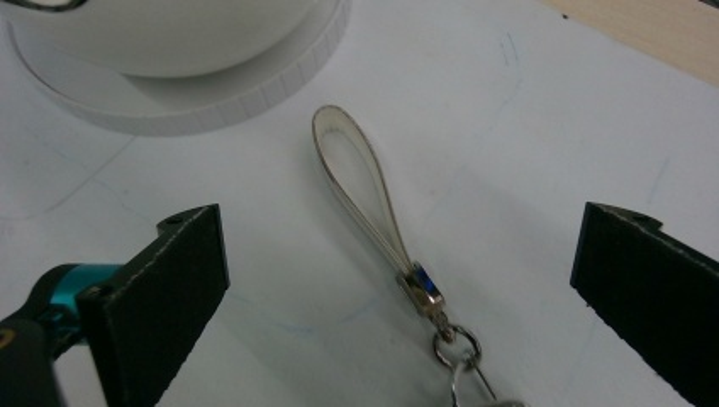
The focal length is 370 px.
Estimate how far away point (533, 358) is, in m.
0.132
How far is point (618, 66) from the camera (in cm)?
17.7
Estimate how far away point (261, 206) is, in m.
0.153
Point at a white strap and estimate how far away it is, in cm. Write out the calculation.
Pixel: (333, 121)
Edges: (340, 200), (384, 182)
Apparent span = √((384 - 340)² + (200 - 182)²) = 48 px
Real span ≈ 2.0 cm
Depth = focal length · real span / apparent span = 370 · 2.0 / 48 = 15.4 cm
